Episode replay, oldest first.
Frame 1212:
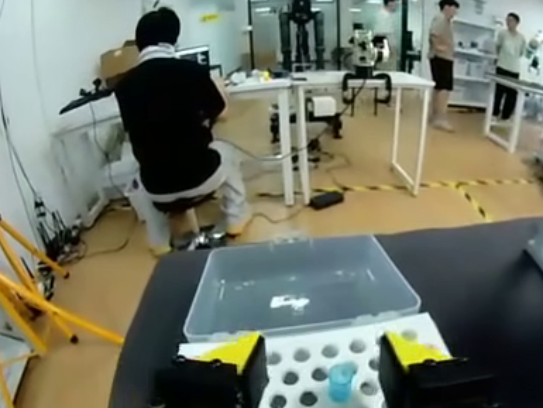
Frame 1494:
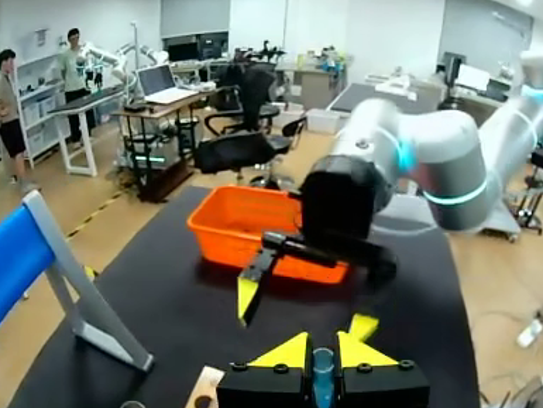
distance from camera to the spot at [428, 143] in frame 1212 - 2.6 m
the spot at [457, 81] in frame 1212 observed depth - 3.5 m
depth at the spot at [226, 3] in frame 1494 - 4.6 m
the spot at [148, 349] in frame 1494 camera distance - 0.4 m
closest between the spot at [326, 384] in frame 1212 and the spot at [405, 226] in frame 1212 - The spot at [326, 384] in frame 1212
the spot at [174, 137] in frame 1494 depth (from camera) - 2.7 m
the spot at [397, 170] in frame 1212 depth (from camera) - 2.0 m
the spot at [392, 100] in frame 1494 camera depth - 2.0 m
